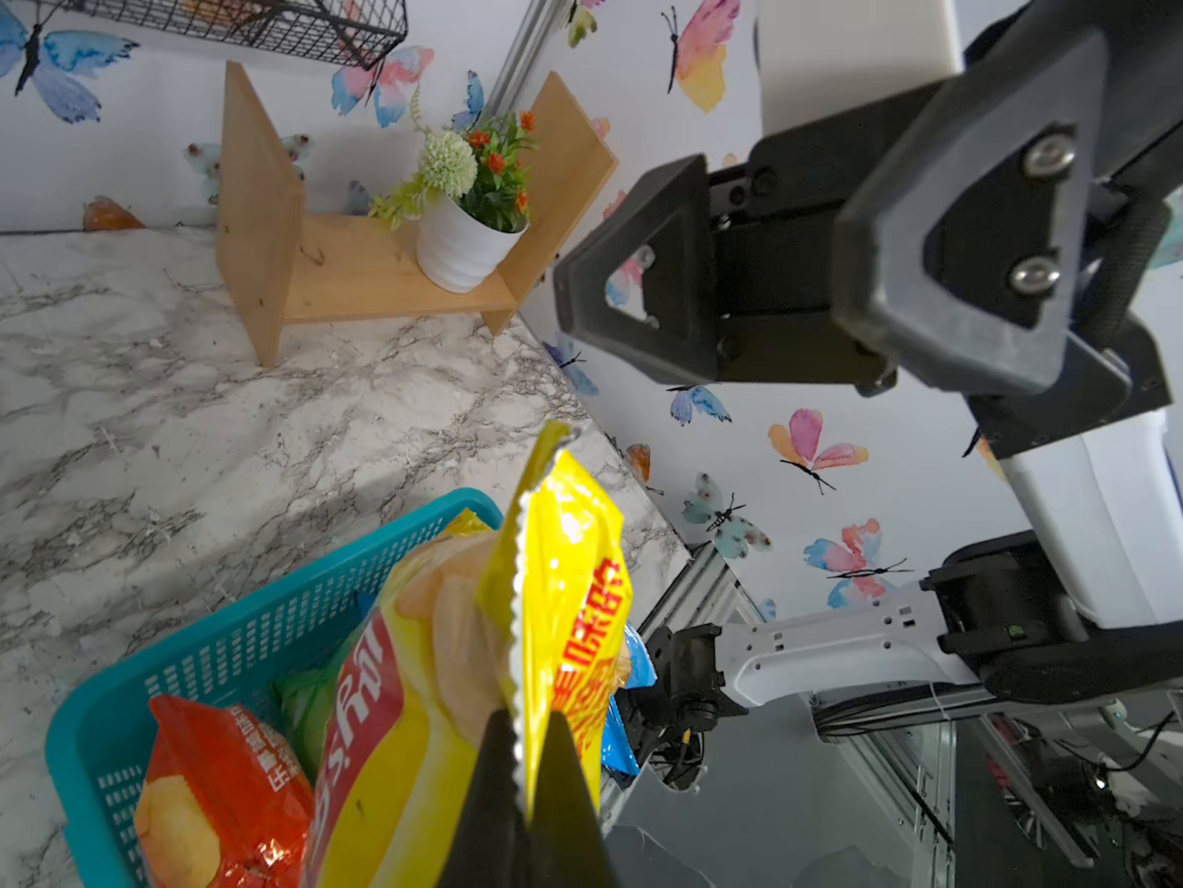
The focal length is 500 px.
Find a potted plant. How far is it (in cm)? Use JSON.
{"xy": [467, 198], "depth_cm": 59.5}
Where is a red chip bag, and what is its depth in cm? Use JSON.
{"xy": [226, 797], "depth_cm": 23.3}
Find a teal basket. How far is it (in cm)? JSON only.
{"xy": [275, 633], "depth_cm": 40.0}
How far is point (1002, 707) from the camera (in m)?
0.344
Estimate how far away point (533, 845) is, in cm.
6.2
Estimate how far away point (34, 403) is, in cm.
42.7
